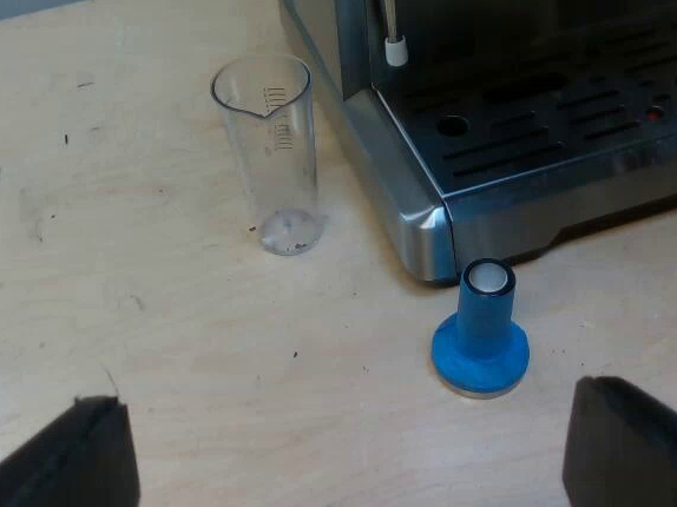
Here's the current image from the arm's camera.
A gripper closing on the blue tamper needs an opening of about 1.6 inches.
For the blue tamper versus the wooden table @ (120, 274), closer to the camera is the blue tamper.
